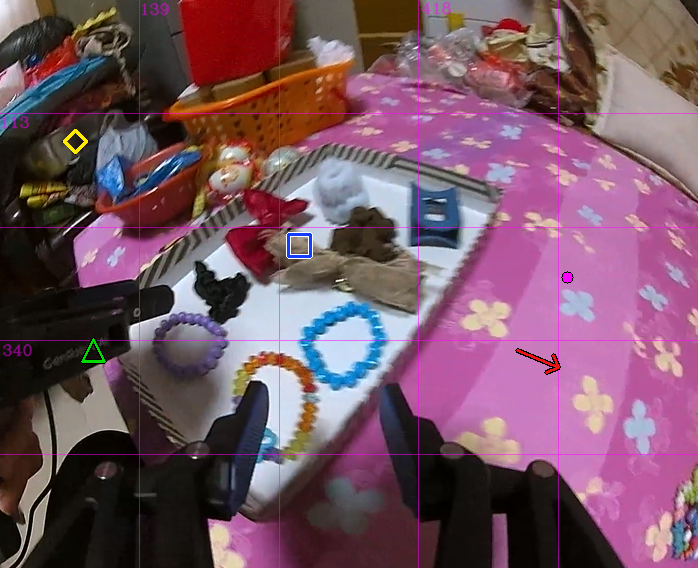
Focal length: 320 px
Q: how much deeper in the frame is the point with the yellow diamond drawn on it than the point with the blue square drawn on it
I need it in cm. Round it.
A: In this image, the point with the yellow diamond drawn on it is behind the point with the blue square drawn on it by roughly 49 centimetres.
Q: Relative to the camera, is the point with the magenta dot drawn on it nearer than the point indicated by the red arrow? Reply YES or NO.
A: NO.
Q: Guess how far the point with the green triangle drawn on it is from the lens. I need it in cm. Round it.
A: The photo places the point with the green triangle drawn on it at a depth of 9 centimetres.
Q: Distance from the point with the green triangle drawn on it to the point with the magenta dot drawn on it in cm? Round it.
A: In the real scene, the point with the magenta dot drawn on it and the point with the green triangle drawn on it are separated by 34 centimetres, point to point.
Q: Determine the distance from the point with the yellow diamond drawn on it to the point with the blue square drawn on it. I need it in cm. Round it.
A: As the crow flies, the point with the yellow diamond drawn on it to the point with the blue square drawn on it is 116 centimetres.
